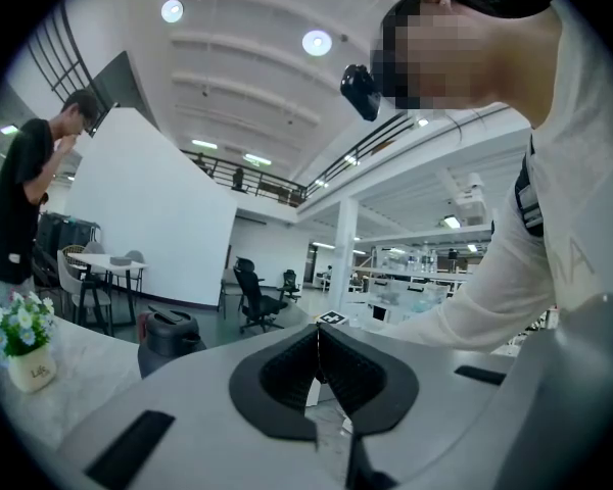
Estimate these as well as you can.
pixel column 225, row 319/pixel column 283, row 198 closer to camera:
pixel column 225, row 319
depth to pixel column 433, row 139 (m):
1.31
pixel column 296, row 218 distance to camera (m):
4.58
